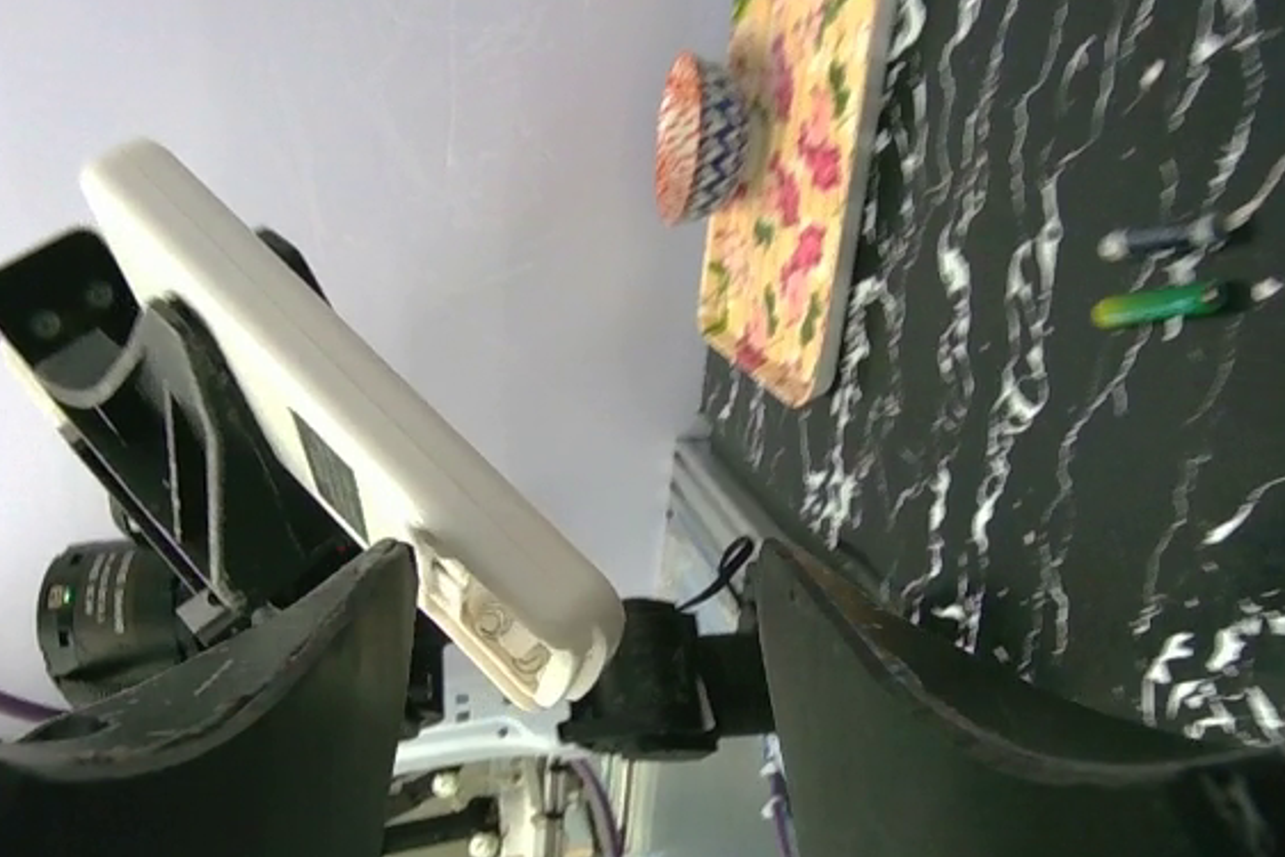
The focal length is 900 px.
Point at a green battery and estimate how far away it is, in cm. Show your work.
Pixel: (1190, 300)
Edges: (1091, 315), (1227, 295)
Apparent span = √((1227 - 1091)² + (315 - 295)²) = 137 px
Physical span ≈ 4.4 cm
Depth = focal length · physical span / apparent span = 900 · 4.4 / 137 = 28.9 cm
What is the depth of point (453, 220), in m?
0.71
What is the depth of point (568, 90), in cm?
68.4
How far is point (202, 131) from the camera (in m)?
0.65
